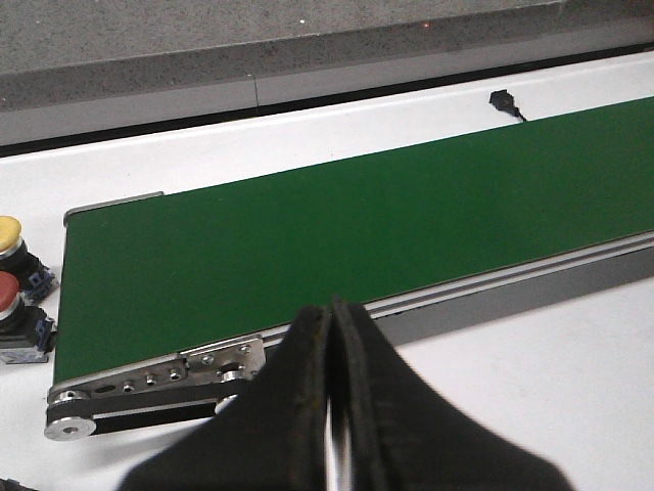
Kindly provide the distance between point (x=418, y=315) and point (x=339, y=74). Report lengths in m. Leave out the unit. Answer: 0.338
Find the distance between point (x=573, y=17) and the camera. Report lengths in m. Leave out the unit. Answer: 0.626
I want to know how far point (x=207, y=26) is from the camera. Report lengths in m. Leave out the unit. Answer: 0.571
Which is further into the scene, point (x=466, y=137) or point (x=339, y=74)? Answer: point (x=339, y=74)
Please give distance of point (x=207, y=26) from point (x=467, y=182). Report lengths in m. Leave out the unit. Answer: 0.345
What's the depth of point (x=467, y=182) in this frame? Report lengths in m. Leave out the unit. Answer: 0.432
